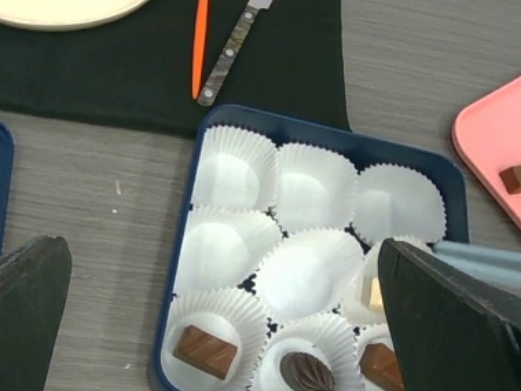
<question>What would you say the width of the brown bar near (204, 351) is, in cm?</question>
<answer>About 2.0 cm, judging by the image.</answer>
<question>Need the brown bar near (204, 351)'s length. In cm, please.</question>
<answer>around 3.2 cm</answer>
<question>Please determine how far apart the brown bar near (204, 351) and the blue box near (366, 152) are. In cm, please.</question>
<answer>Straight line: 17.5 cm.</answer>
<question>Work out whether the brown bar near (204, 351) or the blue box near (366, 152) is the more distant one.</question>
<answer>The blue box, I'd say.</answer>
